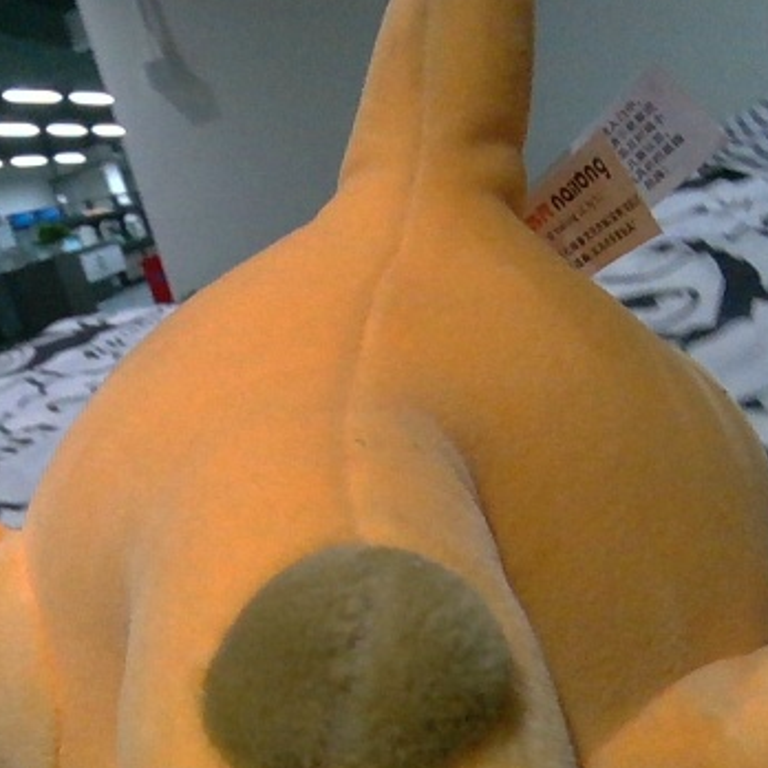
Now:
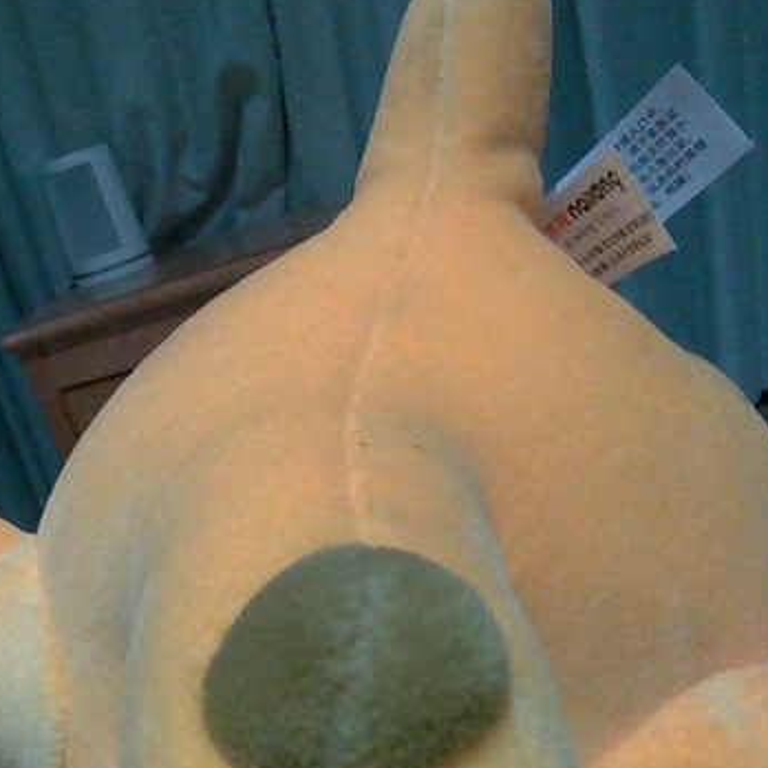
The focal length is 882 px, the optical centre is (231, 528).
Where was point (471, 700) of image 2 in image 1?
on the gripper
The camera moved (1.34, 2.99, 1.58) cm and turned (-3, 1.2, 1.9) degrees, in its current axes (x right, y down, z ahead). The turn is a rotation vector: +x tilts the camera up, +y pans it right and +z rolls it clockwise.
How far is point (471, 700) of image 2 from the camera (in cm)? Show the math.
In image 1: it moves with the camera, so can't triangulate
Estimated depth ≈ 6.6 cm
